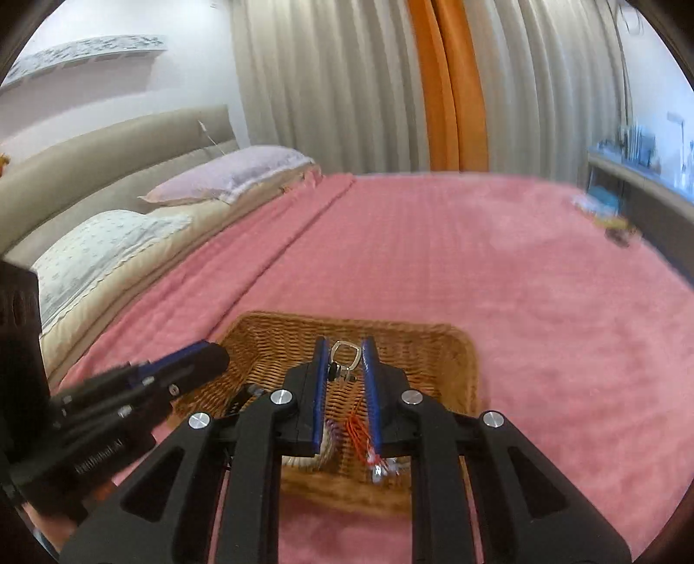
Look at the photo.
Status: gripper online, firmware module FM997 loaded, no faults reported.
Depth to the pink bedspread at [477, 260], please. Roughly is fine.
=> 47 cm
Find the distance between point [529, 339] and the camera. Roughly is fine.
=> 29 cm
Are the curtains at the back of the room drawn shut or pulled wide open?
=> Drawn shut
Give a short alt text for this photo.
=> Gripper holding a small item in a bedroom
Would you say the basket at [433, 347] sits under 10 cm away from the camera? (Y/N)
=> N
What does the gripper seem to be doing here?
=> Picking up or placing a small item
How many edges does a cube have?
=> Twelve
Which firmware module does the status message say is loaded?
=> The loaded firmware module is FM997.
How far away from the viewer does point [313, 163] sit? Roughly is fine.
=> 127 cm
